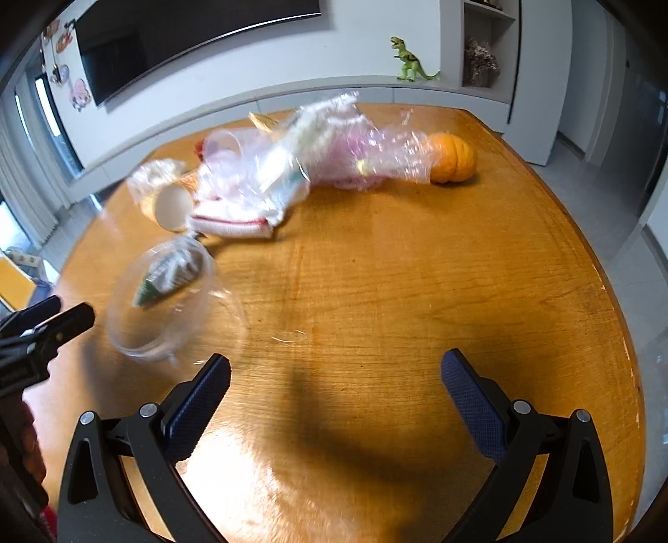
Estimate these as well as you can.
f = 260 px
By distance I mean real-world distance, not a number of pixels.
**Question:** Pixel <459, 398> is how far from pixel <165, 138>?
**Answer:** 158.6 cm

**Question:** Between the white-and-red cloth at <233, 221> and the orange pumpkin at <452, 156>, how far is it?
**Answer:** 20.0 cm

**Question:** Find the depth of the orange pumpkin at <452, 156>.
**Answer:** 19.7 cm

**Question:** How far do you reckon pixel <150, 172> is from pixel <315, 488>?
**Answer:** 39.6 cm

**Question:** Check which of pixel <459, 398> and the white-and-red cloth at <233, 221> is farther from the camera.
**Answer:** the white-and-red cloth at <233, 221>

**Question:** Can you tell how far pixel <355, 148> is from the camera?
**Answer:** 20.9 cm

